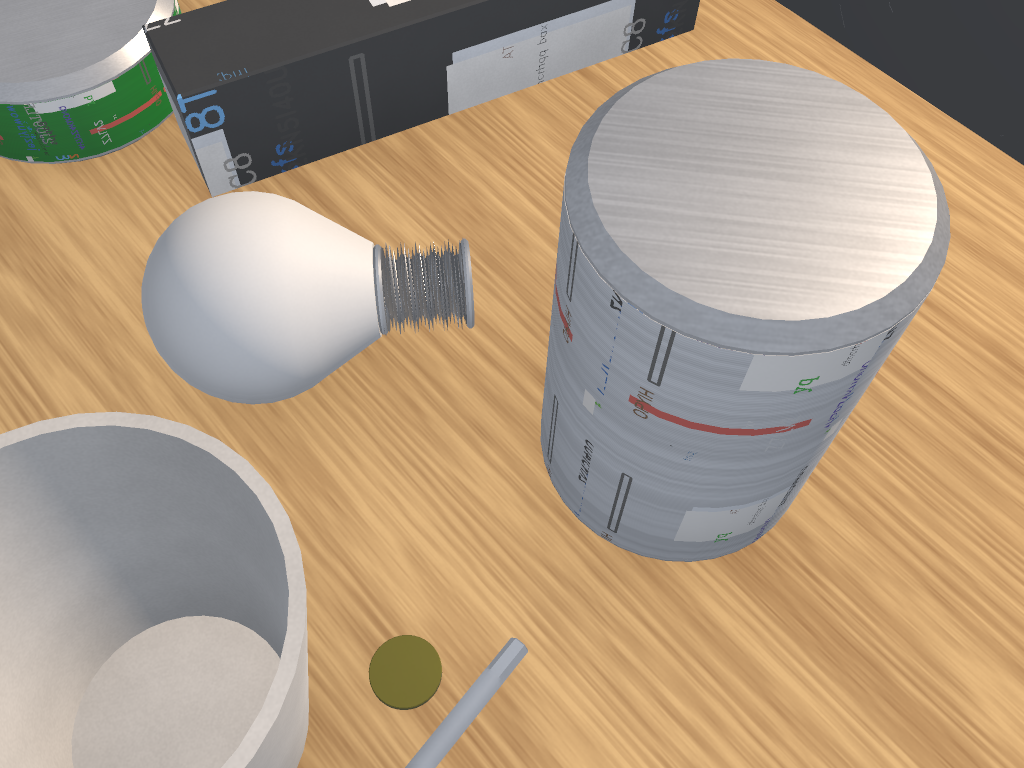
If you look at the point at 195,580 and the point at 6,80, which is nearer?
the point at 195,580

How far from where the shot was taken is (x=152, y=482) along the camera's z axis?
0.200 m

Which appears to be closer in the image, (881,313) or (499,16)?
(881,313)

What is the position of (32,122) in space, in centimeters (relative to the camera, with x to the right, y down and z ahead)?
(-15.2, -8.3, 30.8)

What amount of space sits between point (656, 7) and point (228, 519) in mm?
248

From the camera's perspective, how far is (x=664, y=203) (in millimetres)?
181

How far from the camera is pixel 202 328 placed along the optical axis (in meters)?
0.240

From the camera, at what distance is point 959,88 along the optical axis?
521mm

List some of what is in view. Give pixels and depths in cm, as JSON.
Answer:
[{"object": "can", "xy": [726, 296], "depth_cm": 17.0}, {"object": "bulb", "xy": [284, 295], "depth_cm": 24.2}]

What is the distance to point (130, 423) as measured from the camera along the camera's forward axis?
18.6cm

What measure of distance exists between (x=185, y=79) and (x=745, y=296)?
19.7 cm

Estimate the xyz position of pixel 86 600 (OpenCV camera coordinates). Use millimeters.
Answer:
(-98, 50, 224)

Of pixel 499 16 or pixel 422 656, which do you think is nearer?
pixel 422 656

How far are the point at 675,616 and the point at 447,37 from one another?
0.195m

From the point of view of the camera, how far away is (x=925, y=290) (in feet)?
0.577

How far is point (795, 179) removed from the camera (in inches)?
7.26

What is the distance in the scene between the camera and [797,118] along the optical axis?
7.59 inches

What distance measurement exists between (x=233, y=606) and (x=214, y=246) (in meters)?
0.089
